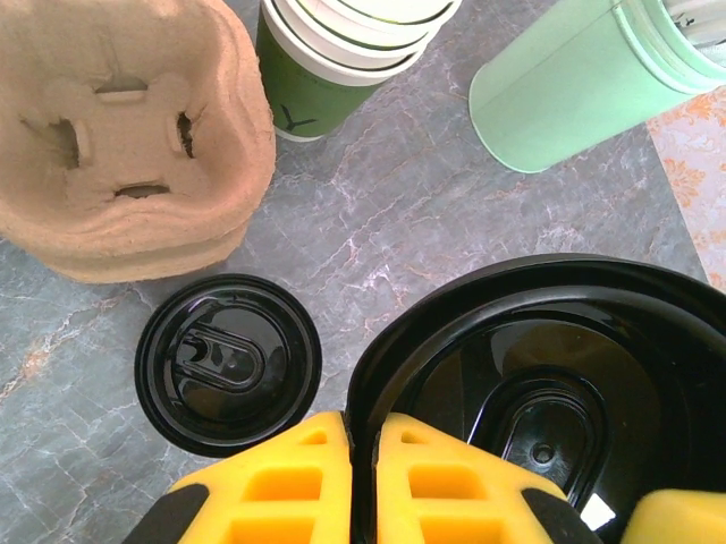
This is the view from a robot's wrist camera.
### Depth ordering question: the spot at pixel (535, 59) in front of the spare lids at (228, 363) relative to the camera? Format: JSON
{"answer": false}

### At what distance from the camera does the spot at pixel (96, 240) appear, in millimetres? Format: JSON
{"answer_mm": 150}

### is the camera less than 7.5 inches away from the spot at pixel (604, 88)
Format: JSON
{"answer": false}

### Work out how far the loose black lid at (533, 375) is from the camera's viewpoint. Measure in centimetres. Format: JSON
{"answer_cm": 9.8}

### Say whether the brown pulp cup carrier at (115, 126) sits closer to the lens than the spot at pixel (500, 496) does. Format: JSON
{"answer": false}

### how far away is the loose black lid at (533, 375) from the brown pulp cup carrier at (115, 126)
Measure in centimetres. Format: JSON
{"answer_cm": 19.1}

